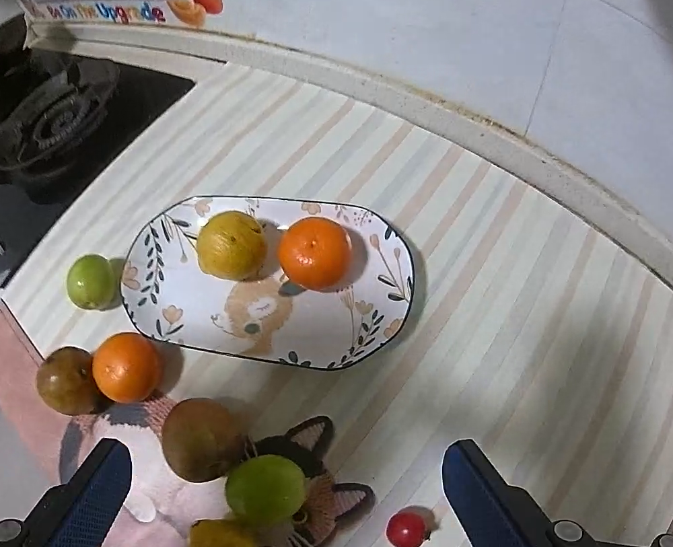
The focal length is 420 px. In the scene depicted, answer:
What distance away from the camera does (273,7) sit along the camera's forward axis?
1.428 ft

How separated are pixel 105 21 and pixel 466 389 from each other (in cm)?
89.2

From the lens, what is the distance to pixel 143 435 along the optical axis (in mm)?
326

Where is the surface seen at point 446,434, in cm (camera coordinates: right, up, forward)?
(9.3, -12.8, 31.3)

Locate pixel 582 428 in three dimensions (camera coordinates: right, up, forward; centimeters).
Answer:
(22.3, -12.6, 30.4)

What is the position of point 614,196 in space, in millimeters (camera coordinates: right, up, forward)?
(289, 89, 358)

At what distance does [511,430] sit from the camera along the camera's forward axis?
1.017 feet

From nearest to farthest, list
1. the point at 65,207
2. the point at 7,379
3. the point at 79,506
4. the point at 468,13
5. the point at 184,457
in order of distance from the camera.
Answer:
the point at 79,506
the point at 184,457
the point at 468,13
the point at 7,379
the point at 65,207

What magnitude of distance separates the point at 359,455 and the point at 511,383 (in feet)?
0.47

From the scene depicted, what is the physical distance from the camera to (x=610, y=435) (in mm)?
297

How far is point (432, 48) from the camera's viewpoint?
1.220 ft

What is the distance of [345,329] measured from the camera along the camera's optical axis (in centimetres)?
35.1

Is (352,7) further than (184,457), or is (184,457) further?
(352,7)

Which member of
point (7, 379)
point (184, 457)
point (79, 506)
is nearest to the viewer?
point (79, 506)

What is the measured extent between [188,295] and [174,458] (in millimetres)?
161

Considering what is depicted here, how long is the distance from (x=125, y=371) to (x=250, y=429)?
11.7 cm

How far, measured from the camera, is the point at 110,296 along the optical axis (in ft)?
1.22

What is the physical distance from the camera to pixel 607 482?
0.914 feet

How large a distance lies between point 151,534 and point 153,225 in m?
0.30

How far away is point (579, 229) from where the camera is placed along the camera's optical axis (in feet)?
1.28

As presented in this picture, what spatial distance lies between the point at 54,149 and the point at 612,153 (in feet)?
2.17

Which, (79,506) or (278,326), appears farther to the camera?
(278,326)

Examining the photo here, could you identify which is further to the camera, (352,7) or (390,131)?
(390,131)
